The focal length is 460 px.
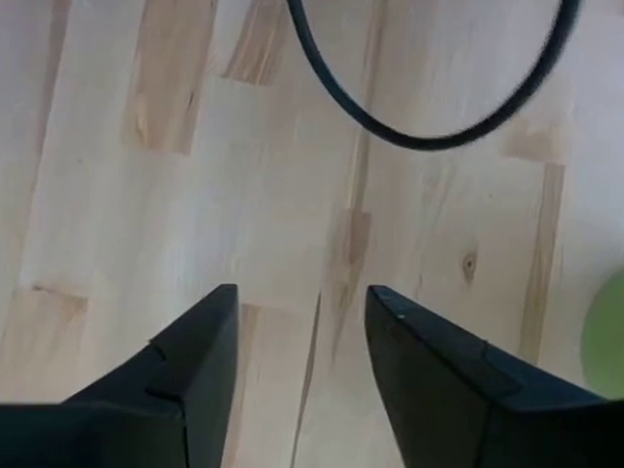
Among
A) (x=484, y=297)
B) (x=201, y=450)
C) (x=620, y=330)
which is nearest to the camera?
(x=201, y=450)

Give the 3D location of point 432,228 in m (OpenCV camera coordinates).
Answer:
(0.069, -0.003, 0.273)

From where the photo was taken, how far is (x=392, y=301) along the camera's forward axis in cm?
9.9

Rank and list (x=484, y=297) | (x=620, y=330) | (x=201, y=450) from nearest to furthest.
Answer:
(x=201, y=450), (x=620, y=330), (x=484, y=297)

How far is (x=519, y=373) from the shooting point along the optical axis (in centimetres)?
7.0

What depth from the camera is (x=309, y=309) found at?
0.265 meters

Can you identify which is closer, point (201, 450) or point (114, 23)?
point (201, 450)

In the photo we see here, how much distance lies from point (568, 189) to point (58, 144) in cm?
30.1

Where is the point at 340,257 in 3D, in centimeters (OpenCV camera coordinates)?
(1.6, 1.4, 26.8)

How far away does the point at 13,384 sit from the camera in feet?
0.809

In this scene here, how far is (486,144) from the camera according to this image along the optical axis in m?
0.279

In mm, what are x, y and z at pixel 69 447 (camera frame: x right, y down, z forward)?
(-18, 16, 33)

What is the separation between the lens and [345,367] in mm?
265

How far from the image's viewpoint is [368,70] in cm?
27.4

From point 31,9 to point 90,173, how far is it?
10.6cm

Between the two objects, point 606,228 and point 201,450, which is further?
point 606,228

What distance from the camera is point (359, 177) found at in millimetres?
271

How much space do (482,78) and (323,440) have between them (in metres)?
0.231

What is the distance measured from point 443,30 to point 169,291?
0.732 ft

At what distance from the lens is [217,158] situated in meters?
0.264

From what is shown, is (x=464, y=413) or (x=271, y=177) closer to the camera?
(x=464, y=413)

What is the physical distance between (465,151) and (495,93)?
3.9cm

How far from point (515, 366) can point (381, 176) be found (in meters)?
0.207
